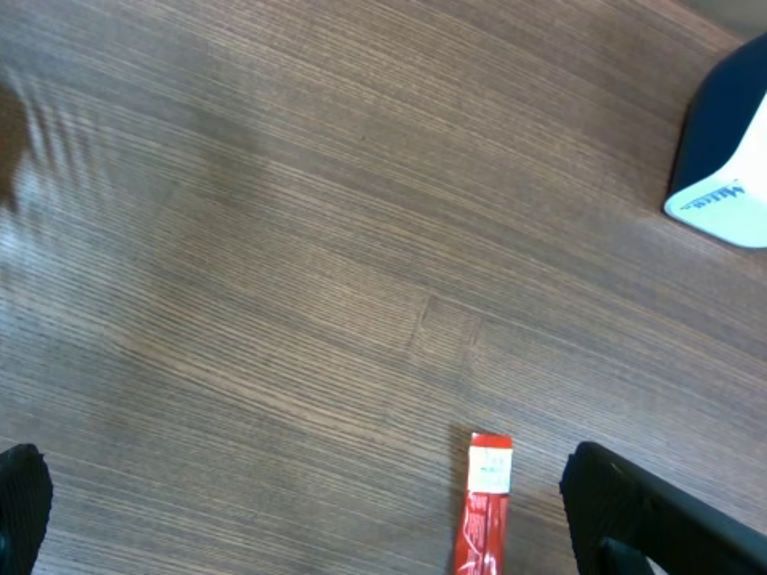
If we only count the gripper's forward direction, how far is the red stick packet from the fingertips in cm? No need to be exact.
15 cm

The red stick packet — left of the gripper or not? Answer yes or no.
no

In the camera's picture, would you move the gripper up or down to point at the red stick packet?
down

